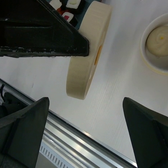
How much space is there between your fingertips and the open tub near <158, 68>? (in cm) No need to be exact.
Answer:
18
